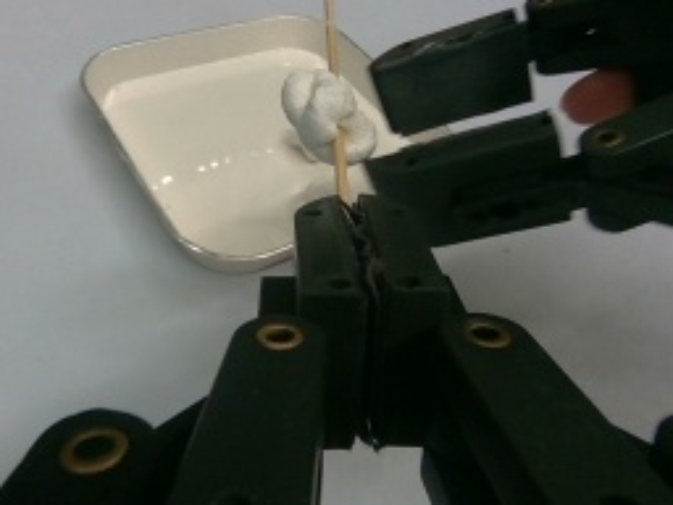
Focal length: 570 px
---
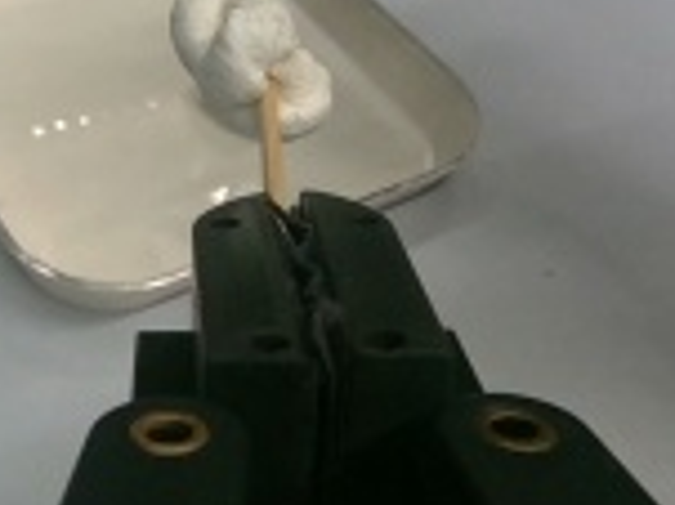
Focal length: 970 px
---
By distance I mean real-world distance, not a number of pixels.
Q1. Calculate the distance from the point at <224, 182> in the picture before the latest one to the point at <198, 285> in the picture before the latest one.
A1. 58 mm

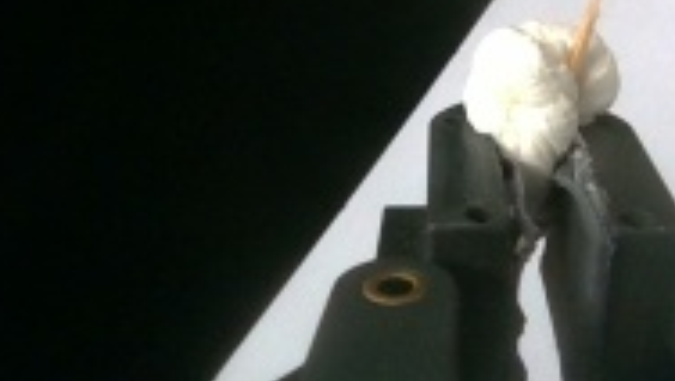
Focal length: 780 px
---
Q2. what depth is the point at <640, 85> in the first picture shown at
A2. 157 mm

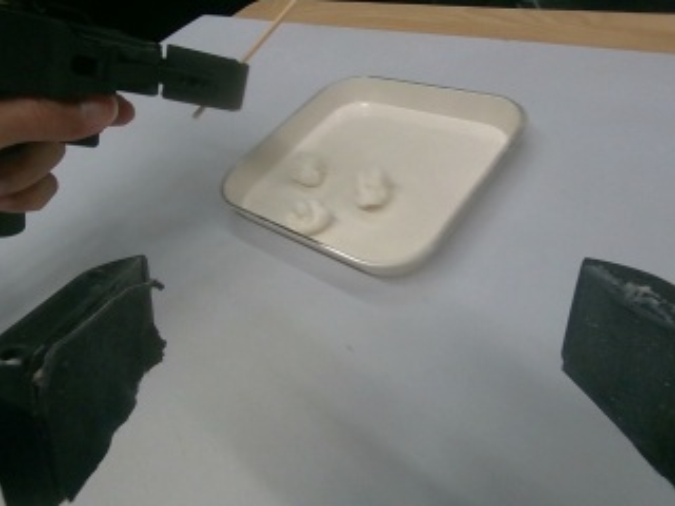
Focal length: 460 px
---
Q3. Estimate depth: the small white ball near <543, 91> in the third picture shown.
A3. 100 mm

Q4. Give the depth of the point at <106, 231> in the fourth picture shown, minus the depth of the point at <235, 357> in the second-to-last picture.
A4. -175 mm

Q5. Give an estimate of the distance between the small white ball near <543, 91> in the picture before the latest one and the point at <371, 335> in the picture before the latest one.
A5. 47 mm

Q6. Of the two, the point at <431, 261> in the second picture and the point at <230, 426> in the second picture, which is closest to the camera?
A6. The point at <230, 426> in the second picture

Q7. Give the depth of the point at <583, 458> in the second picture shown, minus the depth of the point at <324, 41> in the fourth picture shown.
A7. -374 mm

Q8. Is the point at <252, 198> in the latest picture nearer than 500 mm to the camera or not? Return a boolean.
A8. True

